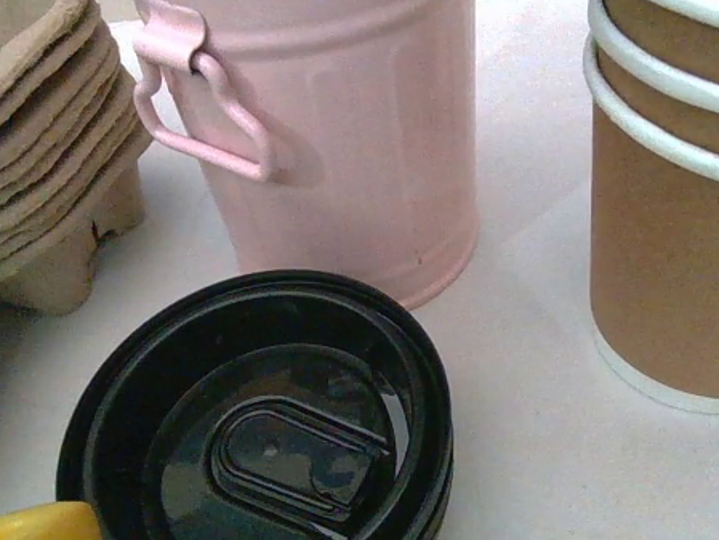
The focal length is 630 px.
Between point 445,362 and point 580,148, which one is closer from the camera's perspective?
point 445,362

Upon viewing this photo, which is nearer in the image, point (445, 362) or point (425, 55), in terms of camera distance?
point (425, 55)

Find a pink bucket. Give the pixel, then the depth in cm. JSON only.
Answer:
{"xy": [327, 120], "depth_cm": 15.5}

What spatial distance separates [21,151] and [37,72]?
2.2cm

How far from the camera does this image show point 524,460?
0.17m

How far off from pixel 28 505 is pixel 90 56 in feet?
0.45

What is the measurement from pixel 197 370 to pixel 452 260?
0.09 m

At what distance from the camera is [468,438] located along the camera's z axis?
0.580 feet

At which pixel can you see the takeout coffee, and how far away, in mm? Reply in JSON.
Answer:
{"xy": [271, 465], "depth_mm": 152}

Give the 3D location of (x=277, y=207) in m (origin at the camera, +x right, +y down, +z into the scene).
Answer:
(-0.022, -0.017, 0.174)

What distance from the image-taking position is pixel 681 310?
0.469 feet

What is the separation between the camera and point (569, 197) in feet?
0.79

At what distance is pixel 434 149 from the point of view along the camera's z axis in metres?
0.18

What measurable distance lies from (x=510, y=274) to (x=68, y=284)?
6.05 inches

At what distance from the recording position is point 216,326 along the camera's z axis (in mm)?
169

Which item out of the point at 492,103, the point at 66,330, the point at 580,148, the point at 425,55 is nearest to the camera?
the point at 425,55

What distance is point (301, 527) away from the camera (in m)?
0.14

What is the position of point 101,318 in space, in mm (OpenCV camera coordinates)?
(-93, 18, 233)

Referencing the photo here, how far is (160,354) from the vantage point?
16.3 centimetres
